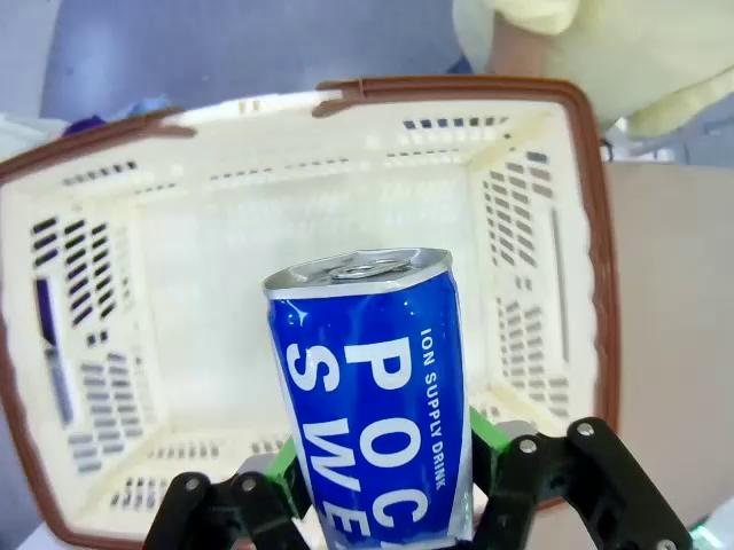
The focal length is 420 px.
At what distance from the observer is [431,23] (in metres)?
1.24

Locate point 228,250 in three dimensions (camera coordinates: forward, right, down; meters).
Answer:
(0.389, -0.135, -0.031)

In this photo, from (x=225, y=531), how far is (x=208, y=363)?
0.33 metres

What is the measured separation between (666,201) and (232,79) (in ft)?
4.17

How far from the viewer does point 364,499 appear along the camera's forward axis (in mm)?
94

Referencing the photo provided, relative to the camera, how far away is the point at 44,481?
7.57 inches

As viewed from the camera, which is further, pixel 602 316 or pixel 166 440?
pixel 166 440

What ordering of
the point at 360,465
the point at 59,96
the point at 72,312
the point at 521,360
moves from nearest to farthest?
the point at 360,465 < the point at 72,312 < the point at 521,360 < the point at 59,96

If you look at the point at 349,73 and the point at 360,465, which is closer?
the point at 360,465

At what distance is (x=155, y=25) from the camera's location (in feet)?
3.85

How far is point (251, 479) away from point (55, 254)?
26.4 cm

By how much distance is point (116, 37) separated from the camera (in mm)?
1161

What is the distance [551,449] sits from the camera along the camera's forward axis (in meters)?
0.10

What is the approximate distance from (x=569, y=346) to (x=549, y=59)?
32.8 centimetres

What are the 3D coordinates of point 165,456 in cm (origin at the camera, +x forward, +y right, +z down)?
(32.6, -18.4, 16.0)

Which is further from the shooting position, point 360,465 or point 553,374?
point 553,374

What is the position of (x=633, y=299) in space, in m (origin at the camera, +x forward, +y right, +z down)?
(0.436, 0.324, 0.022)

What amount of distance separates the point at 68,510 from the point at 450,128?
38.4cm

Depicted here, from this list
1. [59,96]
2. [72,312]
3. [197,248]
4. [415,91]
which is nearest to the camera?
[415,91]

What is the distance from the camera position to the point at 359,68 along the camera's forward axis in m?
1.24

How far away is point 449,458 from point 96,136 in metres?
0.23

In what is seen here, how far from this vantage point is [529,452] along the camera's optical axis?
9.5 centimetres

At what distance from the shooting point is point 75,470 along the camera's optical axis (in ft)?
0.75
